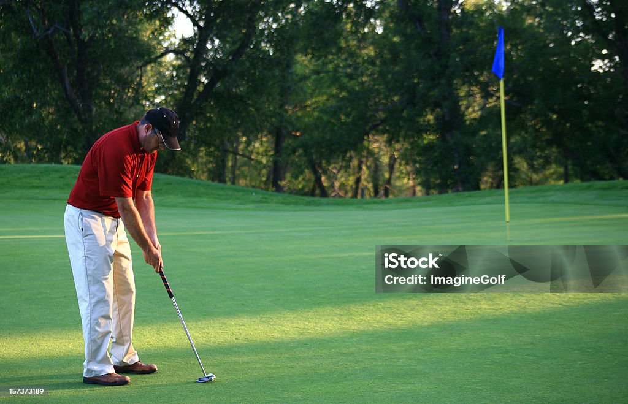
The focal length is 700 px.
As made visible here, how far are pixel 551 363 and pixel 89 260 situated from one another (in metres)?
2.88

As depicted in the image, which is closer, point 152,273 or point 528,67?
point 152,273

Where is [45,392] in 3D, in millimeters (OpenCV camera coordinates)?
(-1501, 1065, 3912)

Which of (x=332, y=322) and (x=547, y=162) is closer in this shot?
(x=332, y=322)

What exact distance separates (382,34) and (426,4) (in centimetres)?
480

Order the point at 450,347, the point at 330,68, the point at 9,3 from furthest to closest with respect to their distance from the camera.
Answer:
the point at 330,68 → the point at 9,3 → the point at 450,347

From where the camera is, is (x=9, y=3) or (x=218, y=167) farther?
(x=218, y=167)

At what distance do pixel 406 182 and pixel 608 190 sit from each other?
130ft

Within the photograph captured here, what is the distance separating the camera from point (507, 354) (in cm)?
454

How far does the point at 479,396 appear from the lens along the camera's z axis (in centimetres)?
369

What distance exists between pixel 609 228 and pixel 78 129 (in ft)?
82.5

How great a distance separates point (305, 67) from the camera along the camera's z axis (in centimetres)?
3997

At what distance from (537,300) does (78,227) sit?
4.03 meters

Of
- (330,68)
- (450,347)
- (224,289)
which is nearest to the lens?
(450,347)

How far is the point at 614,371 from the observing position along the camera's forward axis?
4090 mm

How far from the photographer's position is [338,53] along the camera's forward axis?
1403 inches

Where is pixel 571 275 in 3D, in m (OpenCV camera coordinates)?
(2.62, 0.75, 7.13)

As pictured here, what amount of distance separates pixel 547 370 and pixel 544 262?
384cm

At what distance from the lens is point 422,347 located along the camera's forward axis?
4758mm

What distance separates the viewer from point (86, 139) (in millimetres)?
30766

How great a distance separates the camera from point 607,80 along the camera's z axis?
97.2 feet

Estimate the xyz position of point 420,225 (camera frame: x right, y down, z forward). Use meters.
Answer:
(1.95, 0.44, 12.83)

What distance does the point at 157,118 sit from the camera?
4164 mm
